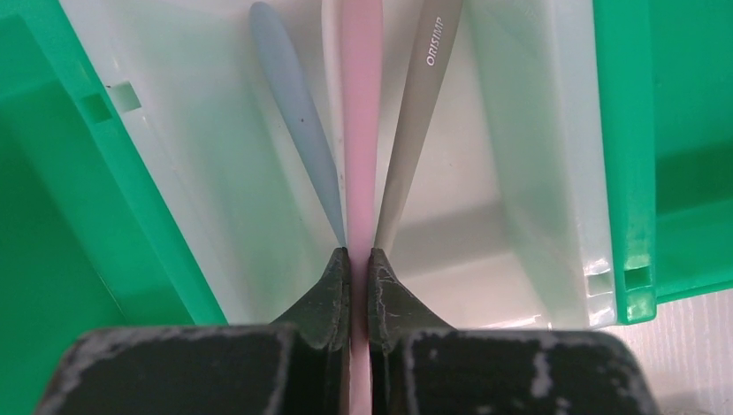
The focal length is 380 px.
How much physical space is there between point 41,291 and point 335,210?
15.1cm

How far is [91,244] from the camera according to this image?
7.89 inches

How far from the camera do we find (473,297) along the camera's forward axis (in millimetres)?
206

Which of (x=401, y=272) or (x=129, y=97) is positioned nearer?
(x=129, y=97)

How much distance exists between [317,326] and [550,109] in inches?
3.24

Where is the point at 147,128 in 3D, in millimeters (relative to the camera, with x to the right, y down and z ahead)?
(-58, -21, 99)

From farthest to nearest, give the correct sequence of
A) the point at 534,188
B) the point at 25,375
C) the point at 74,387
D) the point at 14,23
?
the point at 25,375 → the point at 534,188 → the point at 14,23 → the point at 74,387

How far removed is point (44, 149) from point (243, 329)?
0.689 feet

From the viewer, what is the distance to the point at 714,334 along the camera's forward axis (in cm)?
20.9

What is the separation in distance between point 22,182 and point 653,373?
354 millimetres

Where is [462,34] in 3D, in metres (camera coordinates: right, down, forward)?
(0.039, -0.071, 0.155)

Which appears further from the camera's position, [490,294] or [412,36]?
[490,294]

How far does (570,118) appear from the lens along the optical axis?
9.5 centimetres

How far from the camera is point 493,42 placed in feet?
0.464

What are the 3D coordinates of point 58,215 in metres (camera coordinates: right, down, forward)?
(-0.158, 0.004, 0.193)

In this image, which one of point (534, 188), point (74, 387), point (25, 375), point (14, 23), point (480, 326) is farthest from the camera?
point (480, 326)

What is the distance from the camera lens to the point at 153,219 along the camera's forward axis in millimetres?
110

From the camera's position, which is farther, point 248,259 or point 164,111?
point 248,259

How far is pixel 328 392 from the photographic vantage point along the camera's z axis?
0.178ft

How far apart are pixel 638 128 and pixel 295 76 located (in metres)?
0.112

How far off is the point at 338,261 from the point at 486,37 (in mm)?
102

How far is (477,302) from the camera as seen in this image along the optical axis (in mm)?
207

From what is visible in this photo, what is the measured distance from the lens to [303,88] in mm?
146
